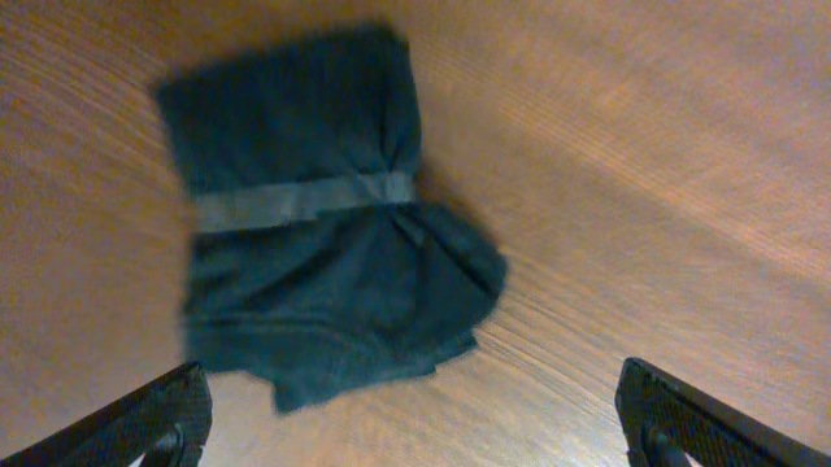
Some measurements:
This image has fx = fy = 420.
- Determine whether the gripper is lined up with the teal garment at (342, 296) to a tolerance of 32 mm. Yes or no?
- No
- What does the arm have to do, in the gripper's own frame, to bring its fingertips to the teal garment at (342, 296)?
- Left: 36 mm; down: 46 mm; forward: 102 mm
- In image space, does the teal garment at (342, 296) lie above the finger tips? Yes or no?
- Yes
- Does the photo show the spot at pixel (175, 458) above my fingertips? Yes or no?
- No
